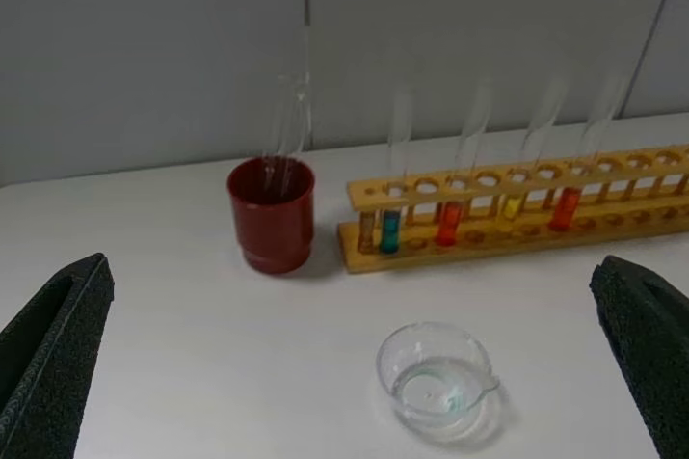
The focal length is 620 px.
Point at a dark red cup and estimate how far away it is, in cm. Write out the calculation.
Position in the image: (272, 212)
Edges: (270, 157), (270, 273)
Size in the image = 273 - 157 = 116 px
Real size ≈ 11.1 cm
Distance = focal length · real size / size in the image = 620 · 11.1 / 116 = 59.3 cm
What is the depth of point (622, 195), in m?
0.644
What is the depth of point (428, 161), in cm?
73.1
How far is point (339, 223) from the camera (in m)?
0.636
